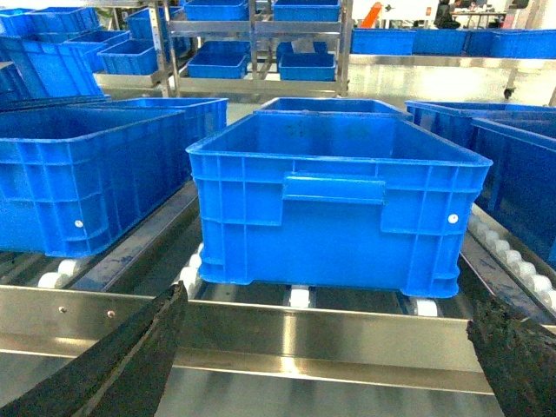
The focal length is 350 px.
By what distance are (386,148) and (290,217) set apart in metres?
0.444

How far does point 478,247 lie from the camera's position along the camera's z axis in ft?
1.605

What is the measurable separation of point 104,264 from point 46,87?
81.4 cm

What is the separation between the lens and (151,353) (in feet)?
0.246

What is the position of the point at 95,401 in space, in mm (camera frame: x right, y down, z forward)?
(-35, 35, 65)

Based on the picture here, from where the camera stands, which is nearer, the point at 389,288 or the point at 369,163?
the point at 369,163

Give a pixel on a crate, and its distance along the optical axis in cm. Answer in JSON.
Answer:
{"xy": [334, 209], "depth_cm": 36.7}

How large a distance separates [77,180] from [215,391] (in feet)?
1.501

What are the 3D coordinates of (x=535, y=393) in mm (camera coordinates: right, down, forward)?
(53, 38, 74)

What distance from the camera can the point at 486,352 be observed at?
90 mm

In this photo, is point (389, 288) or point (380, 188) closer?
point (380, 188)

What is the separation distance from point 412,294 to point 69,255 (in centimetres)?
43.4

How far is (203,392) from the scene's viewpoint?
65.6cm

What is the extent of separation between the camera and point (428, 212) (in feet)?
1.186

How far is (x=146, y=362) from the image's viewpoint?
72 millimetres

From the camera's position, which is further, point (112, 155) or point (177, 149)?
point (177, 149)

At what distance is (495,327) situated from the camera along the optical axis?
3.43 inches

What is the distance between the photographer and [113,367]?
7.4cm
